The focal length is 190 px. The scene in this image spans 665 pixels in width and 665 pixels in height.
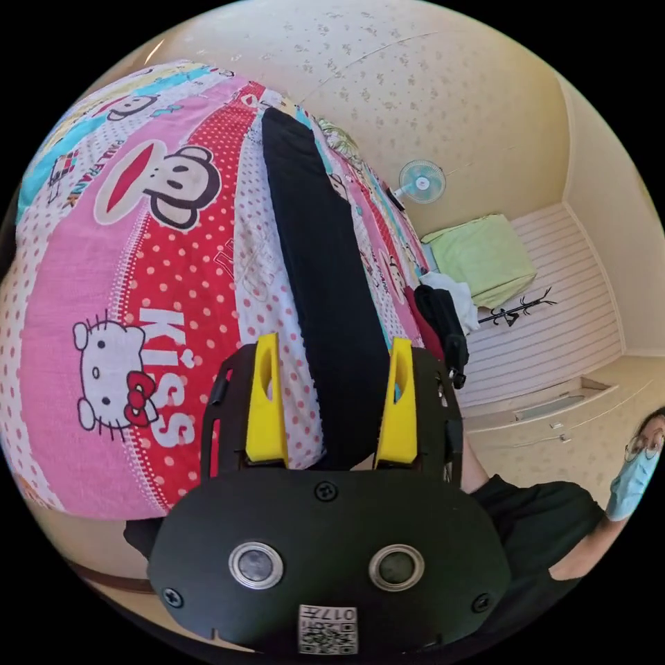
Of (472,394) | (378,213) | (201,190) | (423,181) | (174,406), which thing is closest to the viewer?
(174,406)

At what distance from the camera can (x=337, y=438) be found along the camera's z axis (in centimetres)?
23.9

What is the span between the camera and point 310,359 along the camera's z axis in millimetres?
236

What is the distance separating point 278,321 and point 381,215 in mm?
816

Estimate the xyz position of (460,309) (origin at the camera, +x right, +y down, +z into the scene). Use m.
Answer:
(0.583, -0.150, 0.808)

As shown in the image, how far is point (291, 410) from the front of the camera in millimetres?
201

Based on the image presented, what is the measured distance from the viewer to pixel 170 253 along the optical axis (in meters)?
0.140

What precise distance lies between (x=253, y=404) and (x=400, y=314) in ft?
1.754

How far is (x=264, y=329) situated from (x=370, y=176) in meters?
1.370

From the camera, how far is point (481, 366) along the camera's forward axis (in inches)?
80.50

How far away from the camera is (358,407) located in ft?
0.867

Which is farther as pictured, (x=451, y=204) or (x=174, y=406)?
(x=451, y=204)

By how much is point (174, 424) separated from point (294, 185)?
1.288ft

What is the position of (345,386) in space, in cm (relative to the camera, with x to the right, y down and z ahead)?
(1.1, 6.0, 25.6)

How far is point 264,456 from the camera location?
0.198 ft

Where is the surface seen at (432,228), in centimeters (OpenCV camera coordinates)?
(112.2, -132.5, 191.8)

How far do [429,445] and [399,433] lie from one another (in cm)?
1.3

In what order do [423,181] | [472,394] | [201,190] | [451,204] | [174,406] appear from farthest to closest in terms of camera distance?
[472,394] → [451,204] → [423,181] → [201,190] → [174,406]

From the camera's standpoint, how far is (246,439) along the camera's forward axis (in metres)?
0.065

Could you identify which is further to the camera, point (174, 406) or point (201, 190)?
point (201, 190)

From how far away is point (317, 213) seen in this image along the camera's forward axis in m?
0.310

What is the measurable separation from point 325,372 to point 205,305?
15.5 cm
